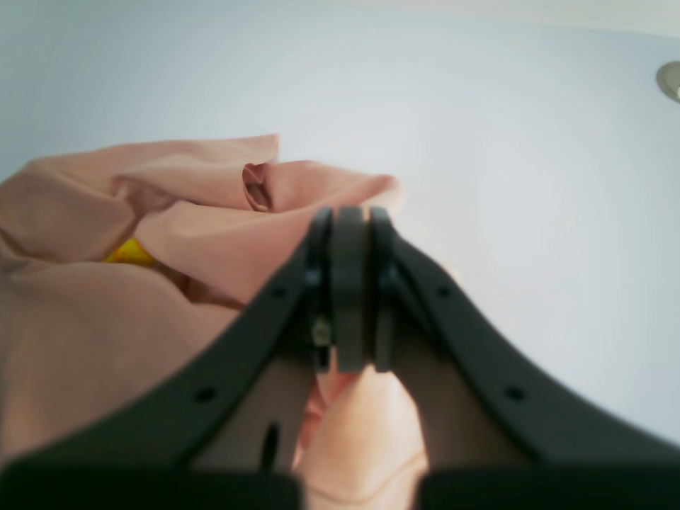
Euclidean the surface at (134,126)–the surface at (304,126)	175 mm
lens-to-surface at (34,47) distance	482 mm
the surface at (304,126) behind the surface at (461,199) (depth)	52 mm
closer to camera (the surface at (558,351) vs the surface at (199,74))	The surface at (558,351)
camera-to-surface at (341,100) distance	408 mm
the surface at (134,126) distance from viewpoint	409 mm
